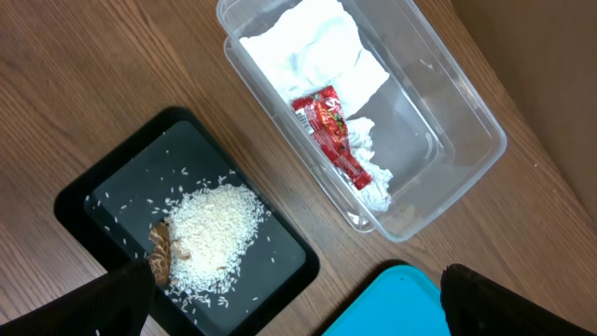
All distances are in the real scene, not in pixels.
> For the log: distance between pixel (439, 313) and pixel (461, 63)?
Approximately 37.1 centimetres.
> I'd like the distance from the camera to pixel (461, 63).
45.5 centimetres, roughly.
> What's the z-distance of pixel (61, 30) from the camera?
Looks like 36.7 centimetres.
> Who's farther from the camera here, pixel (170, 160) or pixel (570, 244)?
Looks like pixel (570, 244).
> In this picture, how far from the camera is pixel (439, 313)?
43.7 centimetres from the camera.
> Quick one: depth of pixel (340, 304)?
The camera is 41.6 centimetres from pixel (340, 304).
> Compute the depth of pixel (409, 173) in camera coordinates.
Estimated at 43.4 centimetres.
